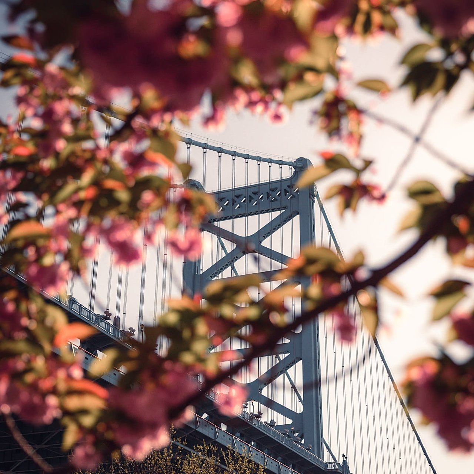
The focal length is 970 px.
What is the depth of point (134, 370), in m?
1.06
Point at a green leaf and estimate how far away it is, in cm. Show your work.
Position in the image: (325, 169)
Edges: (296, 184), (366, 167)
Apparent size = √((366 - 296)² + (184 - 167)²) = 72 px
Real size ≈ 8.0 cm
Distance = focal length × real size / apparent size = 970 × 8.0 / 72 = 107.8 cm
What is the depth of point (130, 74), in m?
1.02
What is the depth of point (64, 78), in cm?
111.6
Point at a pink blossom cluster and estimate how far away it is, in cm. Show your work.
Position in the image: (142, 416)
Edges: (80, 468), (190, 376)
Apparent size = √((190 - 80)² + (468 - 376)²) = 143 px
Real size ≈ 15.6 cm
Distance = focal length × real size / apparent size = 970 × 15.6 / 143 = 105.8 cm
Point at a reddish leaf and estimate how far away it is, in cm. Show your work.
Position in the image: (27, 231)
Edges: (6, 234), (50, 229)
Apparent size = √((50 - 6)² + (234 - 229)²) = 44 px
Real size ≈ 4.9 cm
Distance = focal length × real size / apparent size = 970 × 4.9 / 44 = 108.0 cm
